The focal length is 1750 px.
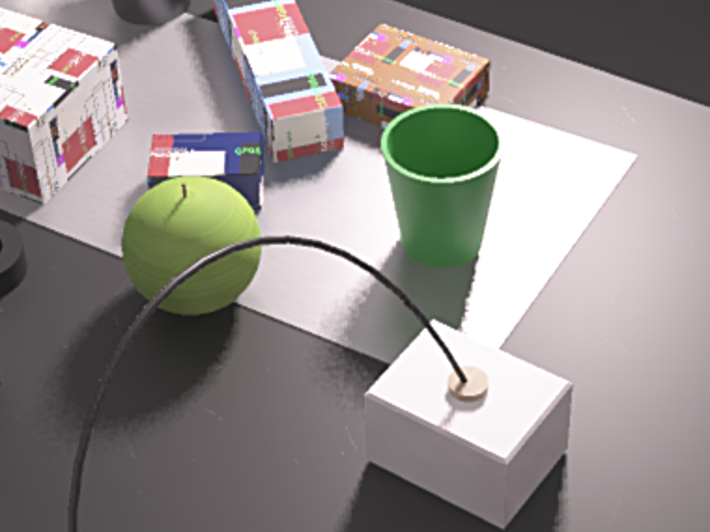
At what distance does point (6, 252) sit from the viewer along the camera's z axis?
1.064 metres

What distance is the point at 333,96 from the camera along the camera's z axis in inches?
44.71

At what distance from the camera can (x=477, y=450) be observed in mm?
893

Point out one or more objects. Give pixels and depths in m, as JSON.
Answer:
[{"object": "cup", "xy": [443, 208], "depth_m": 1.024}, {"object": "box", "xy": [406, 77], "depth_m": 1.162}]

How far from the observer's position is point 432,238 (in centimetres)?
104.6

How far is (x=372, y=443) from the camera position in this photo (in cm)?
94.5

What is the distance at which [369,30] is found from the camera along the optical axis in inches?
49.17
